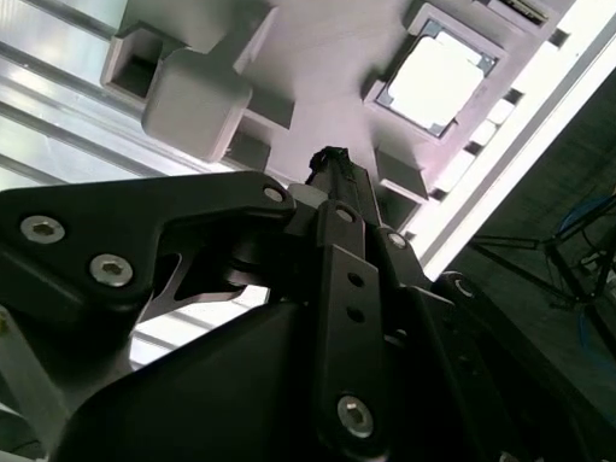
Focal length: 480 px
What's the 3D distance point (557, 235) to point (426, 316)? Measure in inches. 49.3 inches or so.
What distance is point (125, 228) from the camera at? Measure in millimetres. The depth is 85 millimetres.
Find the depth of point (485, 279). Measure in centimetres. Roughly 142.3 centimetres.
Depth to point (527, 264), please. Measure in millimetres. The camera is 1348 millimetres from point (527, 264).
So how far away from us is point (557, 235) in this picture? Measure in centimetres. Around 119.4 centimetres.
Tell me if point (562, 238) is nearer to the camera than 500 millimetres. Nope
